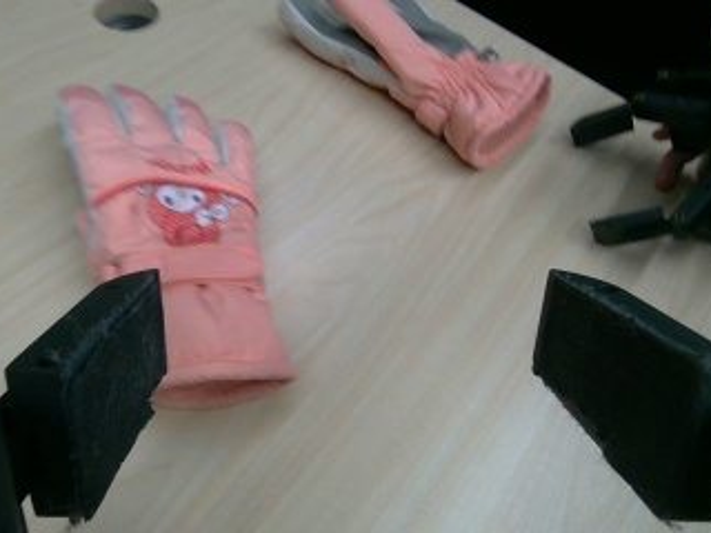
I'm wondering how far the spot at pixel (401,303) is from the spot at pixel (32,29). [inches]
I get 13.1 in.
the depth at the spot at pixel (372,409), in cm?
Roughly 25.1 cm.
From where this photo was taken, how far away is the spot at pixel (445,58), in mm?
I'd say 345 mm.
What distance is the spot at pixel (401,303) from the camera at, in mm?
Close to 287 mm.
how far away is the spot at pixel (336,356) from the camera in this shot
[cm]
It's roughly 26.1 cm from the lens.
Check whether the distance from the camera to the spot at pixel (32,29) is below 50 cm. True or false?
true
